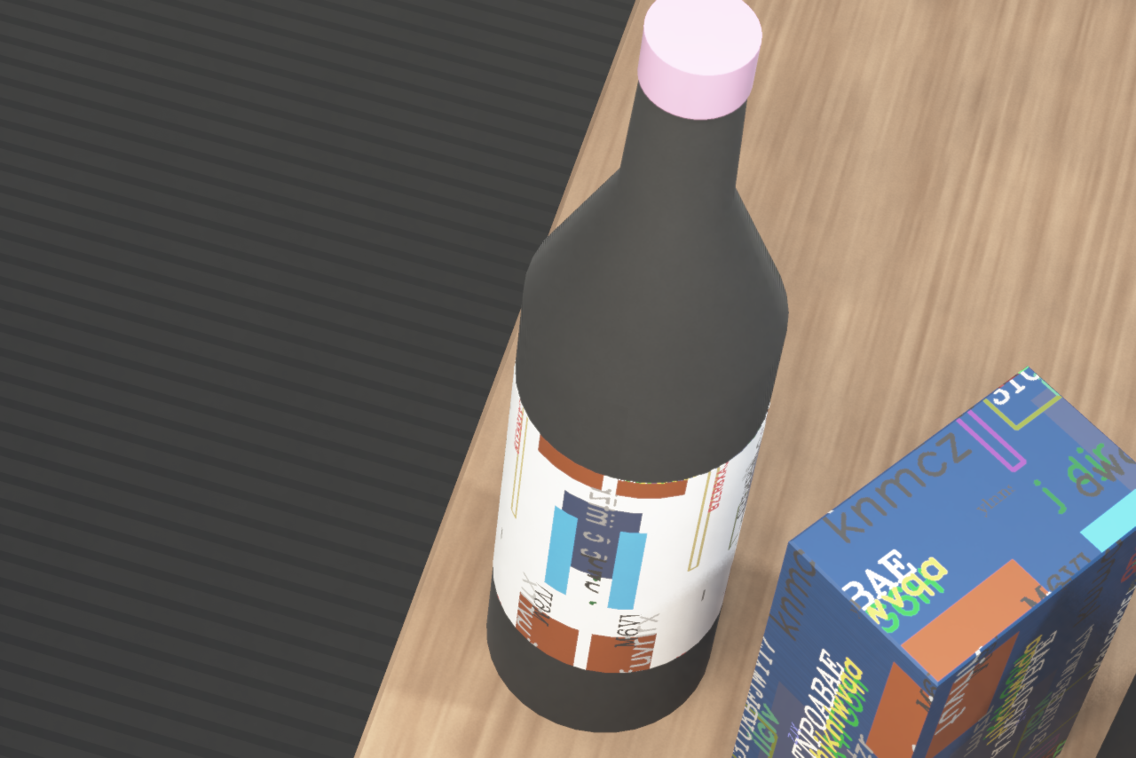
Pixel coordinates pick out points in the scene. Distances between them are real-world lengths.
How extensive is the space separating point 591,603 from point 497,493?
124mm

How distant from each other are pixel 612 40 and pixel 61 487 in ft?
1.765

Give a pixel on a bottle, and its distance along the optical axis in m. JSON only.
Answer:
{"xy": [639, 398], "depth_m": 0.813}

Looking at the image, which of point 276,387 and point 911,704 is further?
point 276,387

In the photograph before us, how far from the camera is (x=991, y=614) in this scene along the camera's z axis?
81.9cm

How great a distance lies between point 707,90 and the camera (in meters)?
0.740

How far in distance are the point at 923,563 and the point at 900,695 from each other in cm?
3.8

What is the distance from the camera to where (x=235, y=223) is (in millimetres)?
2003

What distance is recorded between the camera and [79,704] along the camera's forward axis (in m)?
1.782

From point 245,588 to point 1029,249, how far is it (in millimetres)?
847

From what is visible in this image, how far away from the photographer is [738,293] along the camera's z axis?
2.642 ft

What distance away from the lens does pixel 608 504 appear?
0.856 m

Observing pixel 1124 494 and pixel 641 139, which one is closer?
pixel 641 139

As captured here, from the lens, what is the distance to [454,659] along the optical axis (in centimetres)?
97.8

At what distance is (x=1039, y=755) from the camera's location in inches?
37.60

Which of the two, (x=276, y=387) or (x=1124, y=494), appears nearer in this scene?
(x=1124, y=494)

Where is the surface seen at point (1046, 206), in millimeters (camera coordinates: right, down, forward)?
(181, -65, 1111)

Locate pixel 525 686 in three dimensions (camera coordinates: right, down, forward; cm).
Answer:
(-1.4, 10.0, 96.1)
